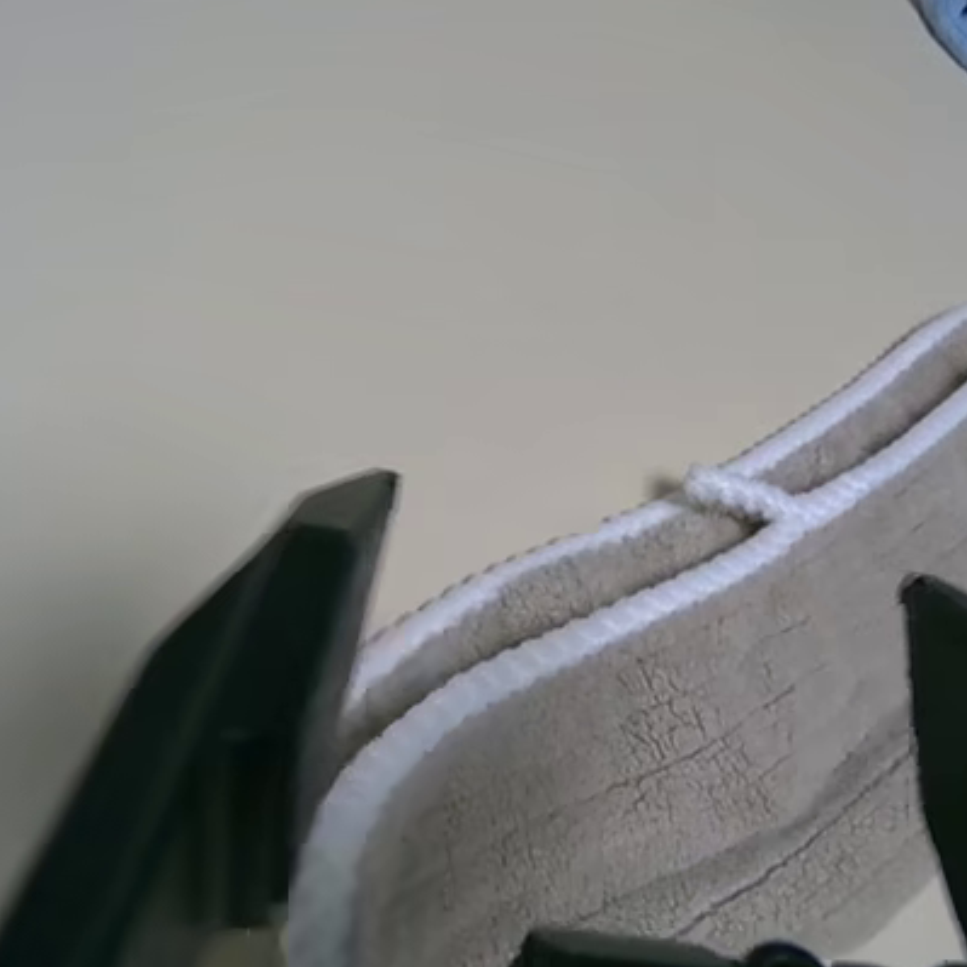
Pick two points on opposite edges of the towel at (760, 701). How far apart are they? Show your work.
Real span ≈ 12.5 cm
Edges: (651, 506), (884, 922)
Apparent span = √((884 - 651)² + (922 - 506)²) = 477 px
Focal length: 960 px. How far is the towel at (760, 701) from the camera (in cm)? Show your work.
Distance from the camera = focal length · real span / apparent span = 960 · 12.5 / 477 = 25.2 cm
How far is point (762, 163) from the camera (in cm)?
39.2
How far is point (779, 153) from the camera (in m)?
0.40
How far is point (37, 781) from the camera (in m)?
0.19
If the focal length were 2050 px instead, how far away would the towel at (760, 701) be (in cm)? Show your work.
Distance from the camera = focal length · real span / apparent span = 2050 · 12.5 / 477 = 53.7 cm
